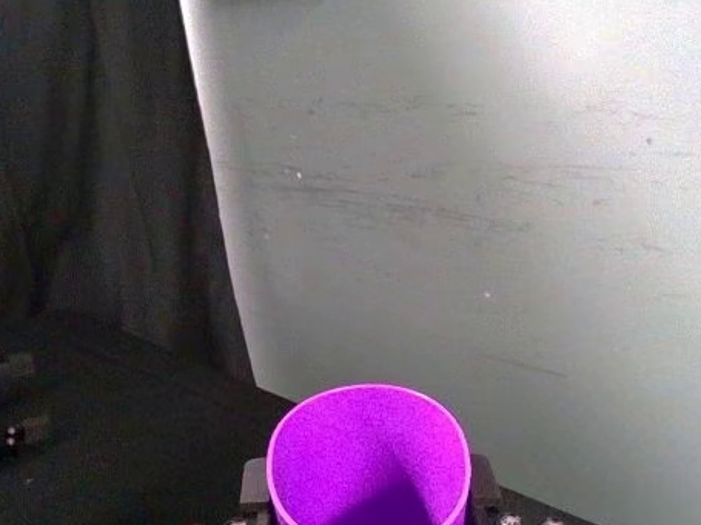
Please tell me the depth of the surface at x=210, y=224 as seen from the camera. Give it in inches. -> approx. 37.6 inches
How far away does the surface at x=153, y=214 sit from the point where this was shot, in inches? -> approx. 39.1 inches
Compared with the surface at x=122, y=419, is the surface at x=54, y=242 closer to the camera? -> no
Check which of the surface at x=103, y=125 and the surface at x=489, y=154 is farther from the camera. -> the surface at x=103, y=125
